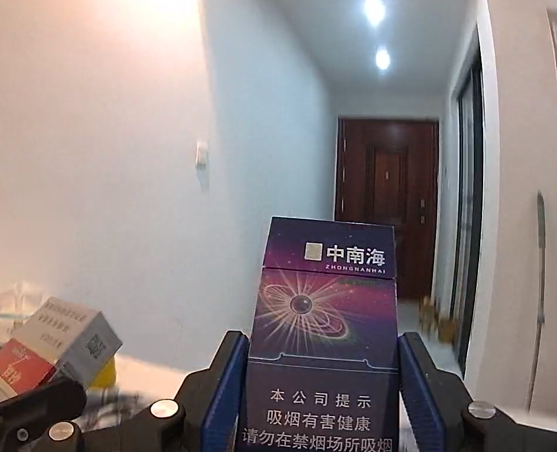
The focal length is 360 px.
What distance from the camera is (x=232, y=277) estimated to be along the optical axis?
1880 millimetres

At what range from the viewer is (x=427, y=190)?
3.945 m

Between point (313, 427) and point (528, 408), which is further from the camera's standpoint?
point (528, 408)

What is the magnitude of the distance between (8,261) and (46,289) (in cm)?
14.6

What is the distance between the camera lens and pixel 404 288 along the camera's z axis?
13.282 ft

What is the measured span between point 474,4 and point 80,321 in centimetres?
228.7

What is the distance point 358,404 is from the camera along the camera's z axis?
0.322 ft

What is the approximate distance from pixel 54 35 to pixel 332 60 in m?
2.805

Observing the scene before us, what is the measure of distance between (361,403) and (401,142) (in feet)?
14.121

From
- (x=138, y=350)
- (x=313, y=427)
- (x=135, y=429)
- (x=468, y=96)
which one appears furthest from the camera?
(x=468, y=96)

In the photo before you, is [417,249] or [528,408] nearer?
[528,408]

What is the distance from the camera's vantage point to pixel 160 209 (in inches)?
51.20

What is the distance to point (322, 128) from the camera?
11.875 ft

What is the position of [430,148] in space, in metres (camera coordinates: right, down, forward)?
(1.755, -0.928, 3.910)

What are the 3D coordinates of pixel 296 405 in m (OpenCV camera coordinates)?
(0.005, 0.053, 0.099)

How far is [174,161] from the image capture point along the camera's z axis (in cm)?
135.2

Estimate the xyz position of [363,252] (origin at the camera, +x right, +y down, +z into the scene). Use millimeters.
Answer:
(32, 10, 133)

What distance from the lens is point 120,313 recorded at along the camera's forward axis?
1.092 metres

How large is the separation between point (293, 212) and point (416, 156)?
2019mm

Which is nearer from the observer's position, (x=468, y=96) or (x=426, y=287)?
(x=468, y=96)

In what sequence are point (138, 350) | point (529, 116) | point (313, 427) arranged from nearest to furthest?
point (313, 427)
point (138, 350)
point (529, 116)

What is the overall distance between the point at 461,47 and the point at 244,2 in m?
1.583

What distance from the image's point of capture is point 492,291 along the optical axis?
4.432ft
